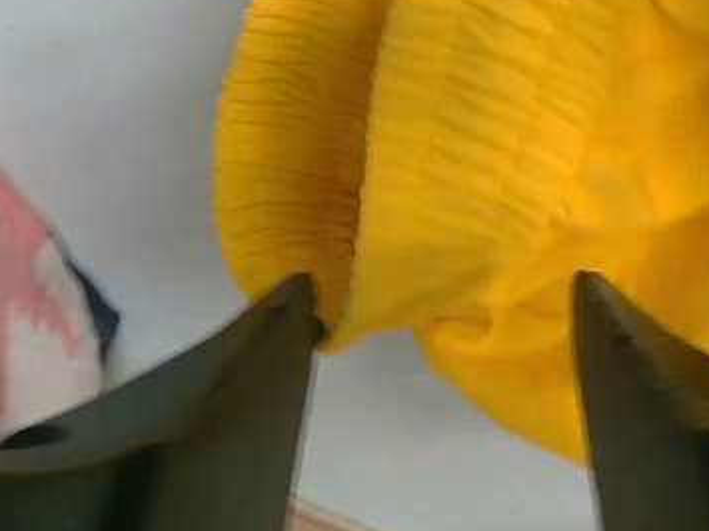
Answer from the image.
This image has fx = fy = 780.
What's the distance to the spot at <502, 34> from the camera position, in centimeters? Approximately 12.9 cm.
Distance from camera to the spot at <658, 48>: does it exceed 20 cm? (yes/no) No.
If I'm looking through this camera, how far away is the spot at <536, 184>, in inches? Roughly 5.4 in.
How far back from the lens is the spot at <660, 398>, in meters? 0.087 m from the camera.
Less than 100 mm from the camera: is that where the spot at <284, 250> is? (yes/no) No.
